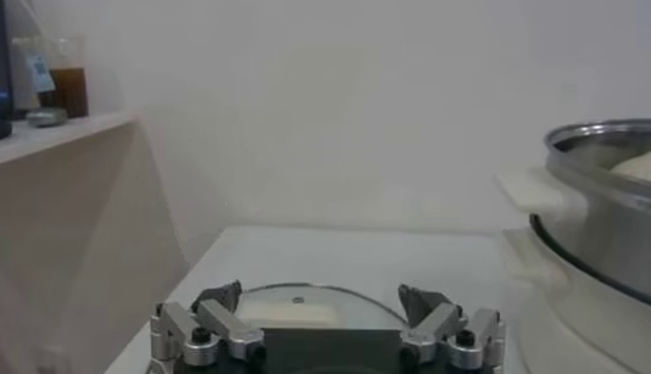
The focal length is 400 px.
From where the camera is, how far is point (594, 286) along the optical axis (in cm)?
29.2

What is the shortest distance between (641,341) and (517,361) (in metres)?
0.16

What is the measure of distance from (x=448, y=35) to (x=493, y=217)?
294 millimetres

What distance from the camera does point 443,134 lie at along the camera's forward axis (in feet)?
2.09

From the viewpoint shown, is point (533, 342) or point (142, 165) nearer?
point (533, 342)

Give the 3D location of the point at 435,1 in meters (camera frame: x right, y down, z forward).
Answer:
(0.157, -0.265, 0.584)

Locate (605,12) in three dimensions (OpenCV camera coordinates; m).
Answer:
(0.377, -0.235, 0.559)

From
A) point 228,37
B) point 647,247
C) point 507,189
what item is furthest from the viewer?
point 228,37

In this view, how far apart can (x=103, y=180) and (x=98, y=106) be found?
0.14 meters

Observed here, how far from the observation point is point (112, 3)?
648mm

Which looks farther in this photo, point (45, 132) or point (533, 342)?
point (45, 132)

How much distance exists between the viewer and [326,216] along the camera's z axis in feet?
2.32

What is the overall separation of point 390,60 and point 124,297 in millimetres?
716

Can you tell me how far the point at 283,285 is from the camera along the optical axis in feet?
1.77

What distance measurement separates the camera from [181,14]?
63.9 centimetres

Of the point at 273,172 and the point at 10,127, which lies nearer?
the point at 10,127

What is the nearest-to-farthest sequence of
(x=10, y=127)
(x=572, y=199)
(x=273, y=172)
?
1. (x=572, y=199)
2. (x=10, y=127)
3. (x=273, y=172)

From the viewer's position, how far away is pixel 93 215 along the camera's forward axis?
78.1 centimetres

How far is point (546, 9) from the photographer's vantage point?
56.7 centimetres

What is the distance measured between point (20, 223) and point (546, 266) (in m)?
0.96

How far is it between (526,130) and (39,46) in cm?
75.2

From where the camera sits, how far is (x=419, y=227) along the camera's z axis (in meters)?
0.69

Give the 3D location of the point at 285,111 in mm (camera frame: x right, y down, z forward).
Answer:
(-66, -124, 663)
